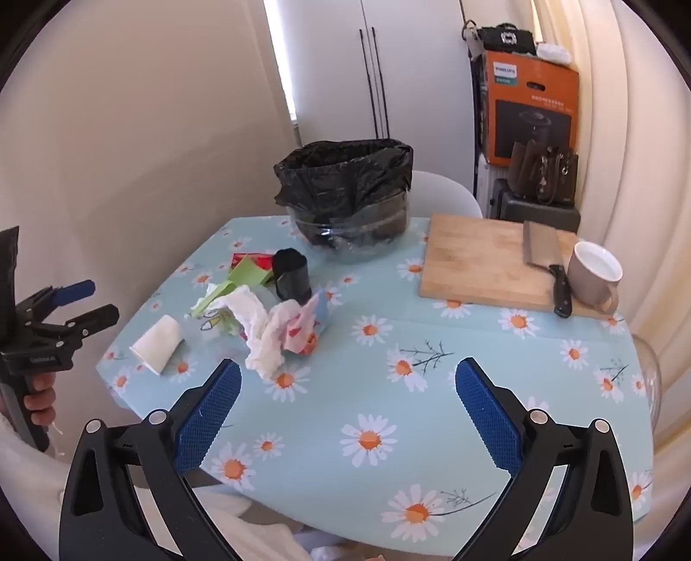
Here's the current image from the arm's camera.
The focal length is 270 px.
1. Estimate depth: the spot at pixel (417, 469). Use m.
0.215 meters
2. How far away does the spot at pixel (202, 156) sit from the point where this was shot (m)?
0.653 meters
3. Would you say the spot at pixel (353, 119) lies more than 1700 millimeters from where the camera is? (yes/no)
no
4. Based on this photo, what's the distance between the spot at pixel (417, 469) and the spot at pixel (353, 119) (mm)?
1517 millimeters
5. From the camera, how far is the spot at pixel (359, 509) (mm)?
191 millimeters
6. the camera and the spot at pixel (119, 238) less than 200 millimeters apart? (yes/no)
no
